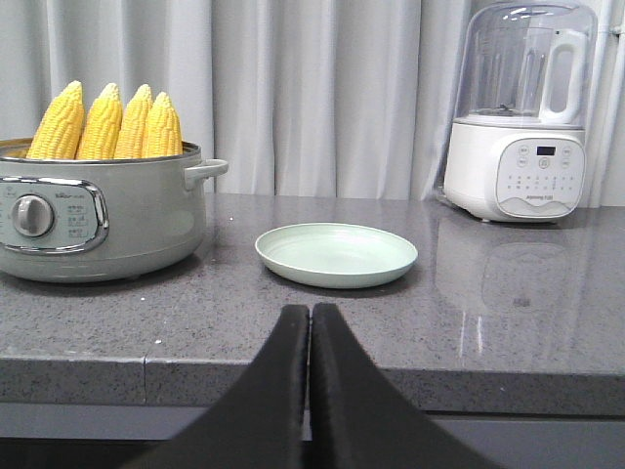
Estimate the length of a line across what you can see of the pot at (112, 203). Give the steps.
True size ~ 12.1 cm
Edge pixels: (111, 279), (114, 161)
Size in the image = sqrt((114 - 111)**2 + (279 - 161)**2) = 118 px
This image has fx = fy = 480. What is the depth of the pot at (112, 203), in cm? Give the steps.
Distance = focal length * true size / size in the image = 480 * 12.1 / 118 = 49.2 cm
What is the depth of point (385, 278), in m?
0.52
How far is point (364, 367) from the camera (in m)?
0.09
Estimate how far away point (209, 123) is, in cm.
95.7
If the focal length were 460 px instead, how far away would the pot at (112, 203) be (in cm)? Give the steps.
Distance = focal length * true size / size in the image = 460 * 12.1 / 118 = 47.2 cm
